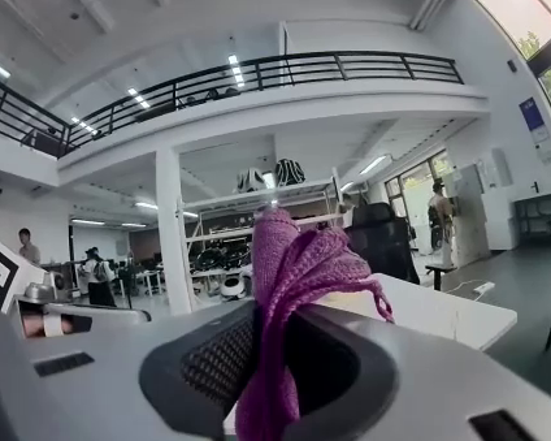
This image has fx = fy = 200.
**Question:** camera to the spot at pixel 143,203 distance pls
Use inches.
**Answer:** 165.8

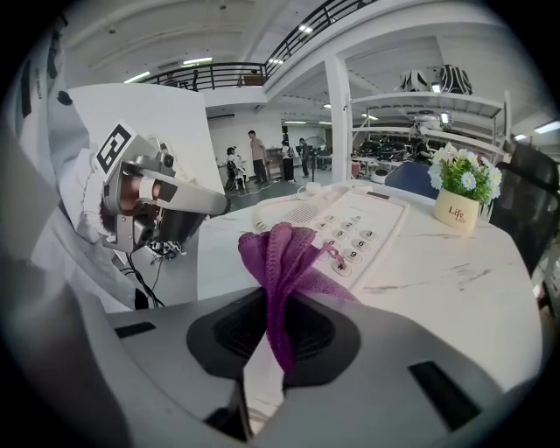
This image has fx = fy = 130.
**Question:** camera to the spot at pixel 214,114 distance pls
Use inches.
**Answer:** 123.7

